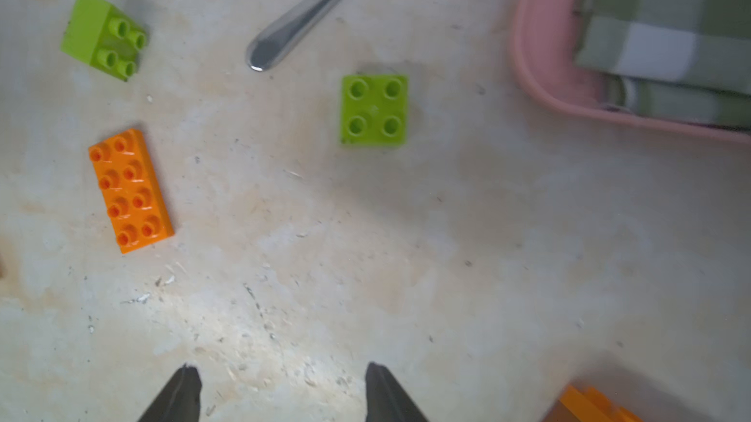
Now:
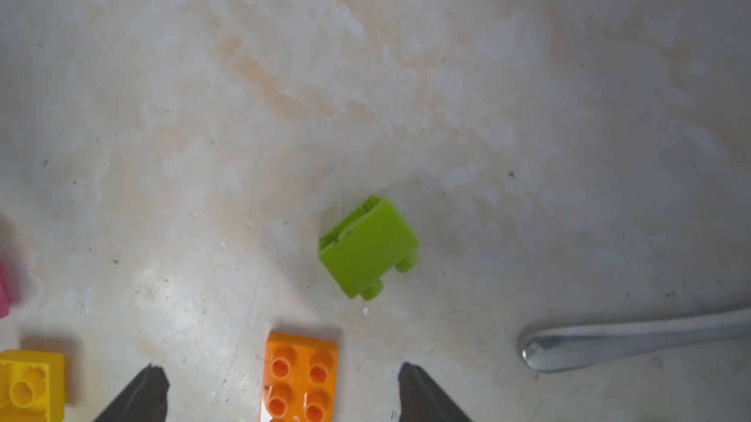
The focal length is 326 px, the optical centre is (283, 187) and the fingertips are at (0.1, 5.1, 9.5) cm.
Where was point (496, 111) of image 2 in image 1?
out of view
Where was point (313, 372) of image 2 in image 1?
[117, 147]
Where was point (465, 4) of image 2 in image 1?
out of view
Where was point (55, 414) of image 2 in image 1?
out of view
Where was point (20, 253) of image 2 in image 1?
out of view
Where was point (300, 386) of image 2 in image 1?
[118, 165]
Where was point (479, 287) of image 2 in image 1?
[209, 39]
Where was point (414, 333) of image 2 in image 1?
[185, 95]
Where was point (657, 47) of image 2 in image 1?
out of view
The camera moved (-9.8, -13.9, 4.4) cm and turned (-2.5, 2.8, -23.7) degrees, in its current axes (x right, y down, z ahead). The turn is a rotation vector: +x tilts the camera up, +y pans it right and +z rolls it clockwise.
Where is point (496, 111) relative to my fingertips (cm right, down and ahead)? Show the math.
Same point in image 1: out of view, so can't triangulate
Depth ~ 13.5 cm
Right of the camera ~ 8.8 cm
Down from the camera ~ -2.9 cm
From the fingertips = (right, down, depth) - fingertips = (8.8, -2.9, 13.5) - (0.1, 5.1, 9.5) = (8.7, -8.0, 4.0) cm
Between the fingers? no
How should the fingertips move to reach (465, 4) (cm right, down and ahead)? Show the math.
Same point in image 1: out of view, so can't triangulate
Depth ~ 13.5 cm
Right of the camera ~ 7.6 cm
Down from the camera ~ -7.1 cm
From the fingertips = (right, down, depth) - fingertips = (7.6, -7.1, 13.5) - (0.1, 5.1, 9.5) = (7.5, -12.2, 4.0) cm
Between the fingers? no
